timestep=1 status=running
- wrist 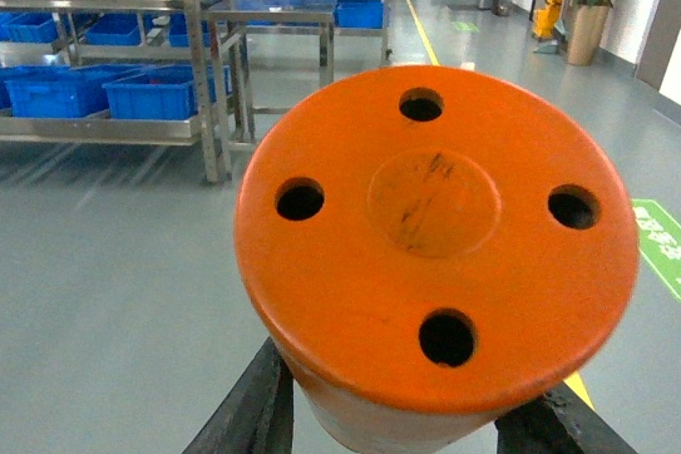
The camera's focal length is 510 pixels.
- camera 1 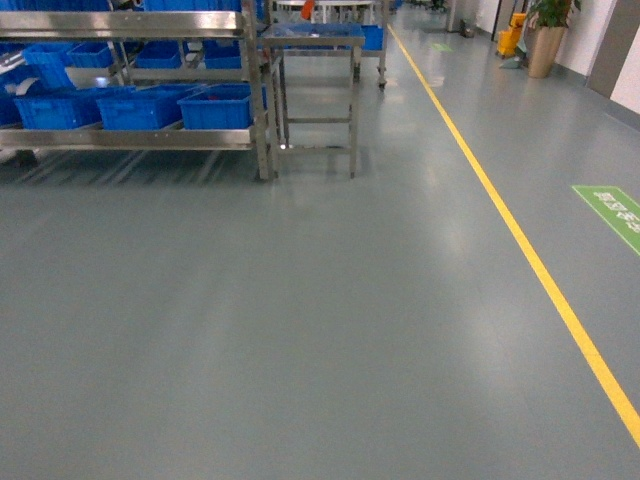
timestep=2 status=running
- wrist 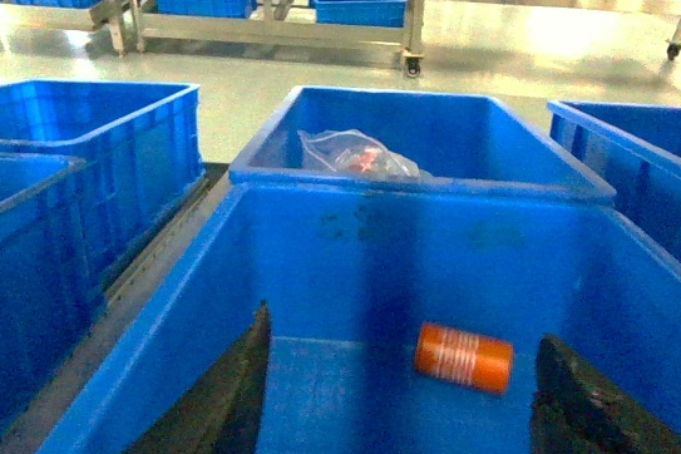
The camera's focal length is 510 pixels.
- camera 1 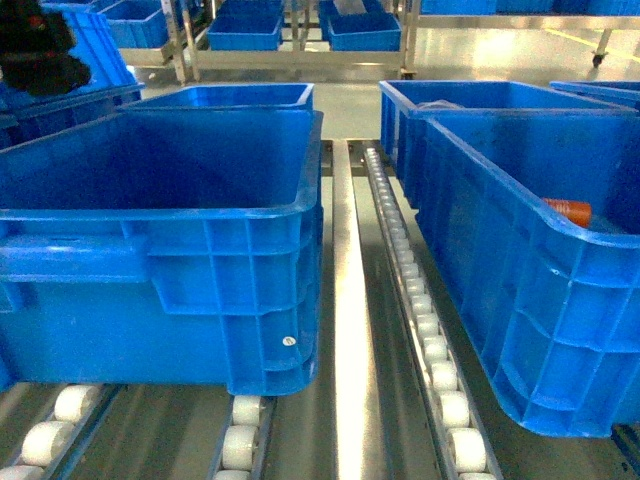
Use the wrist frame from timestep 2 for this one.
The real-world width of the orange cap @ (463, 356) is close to 4.3 centimeters.
